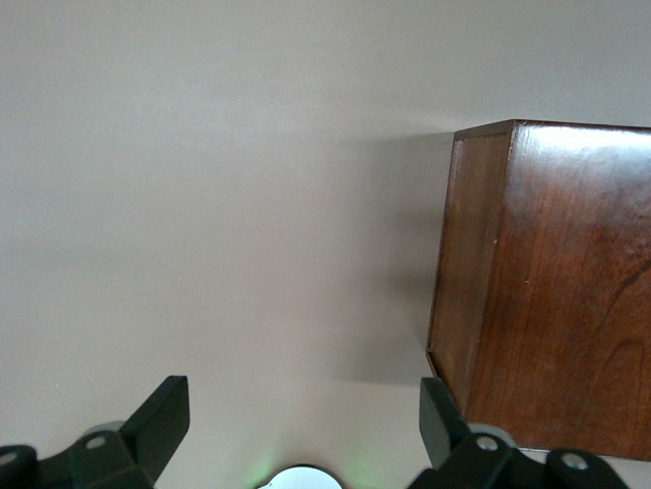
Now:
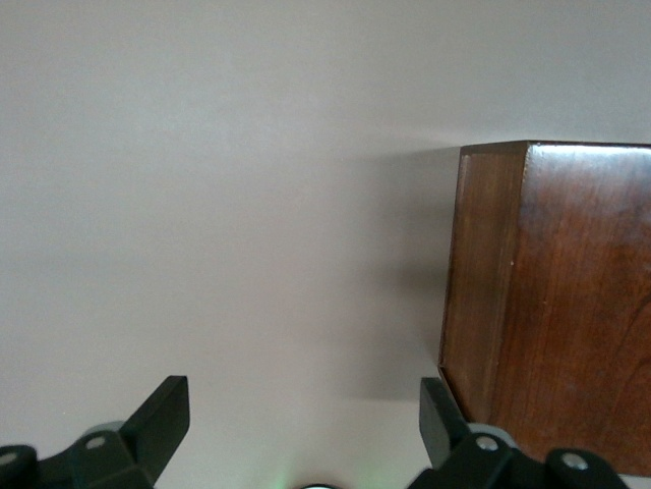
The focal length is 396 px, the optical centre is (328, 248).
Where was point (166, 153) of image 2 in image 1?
[163, 129]
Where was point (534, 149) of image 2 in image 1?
[520, 128]
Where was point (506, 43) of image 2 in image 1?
[502, 29]
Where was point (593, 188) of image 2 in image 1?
[577, 169]
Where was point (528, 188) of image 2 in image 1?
[513, 167]
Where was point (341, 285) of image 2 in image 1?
[332, 267]
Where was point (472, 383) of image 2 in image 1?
[455, 363]
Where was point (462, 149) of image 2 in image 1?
[455, 134]
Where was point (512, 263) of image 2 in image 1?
[495, 241]
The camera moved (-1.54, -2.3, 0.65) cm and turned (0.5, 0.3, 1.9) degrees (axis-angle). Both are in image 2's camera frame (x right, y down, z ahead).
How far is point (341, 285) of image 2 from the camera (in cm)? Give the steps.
Match in image 1: (332, 267)
Lens distortion: small
Corrected for the turn = (332, 267) rotated by (-0.5, -0.3, -1.9) degrees = (331, 270)
Disparity in y = 270 − 285 = -15 px
Pixels from centre = 270 − 248 = 22 px
Depth = (focal length × move down − pixels from centre × move ahead) ÷ disparity = (396 × (-2.3) − 22 × 0.65) ÷ (-15) = (-910.8 − 14.3) ÷ (-15) = -925.1 ÷ (-15) = 61.7 cm
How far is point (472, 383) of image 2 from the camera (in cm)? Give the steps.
Match in image 1: (455, 363)
Lens distortion: small
Corrected for the turn = (455, 363) rotated by (-0.5, -0.3, -1.9) degrees = (457, 362)
Disparity in y = 362 − 383 = -21 px
Pixels from centre = 362 − 248 = 114 px
Depth = (focal length × move down − pixels from centre × move ahead) ÷ disparity = (396 × (-2.3) − 114 × 0.65) ÷ (-21) = (-910.8 − 74.1) ÷ (-21) = -984.9 ÷ (-21) = 46.9 cm
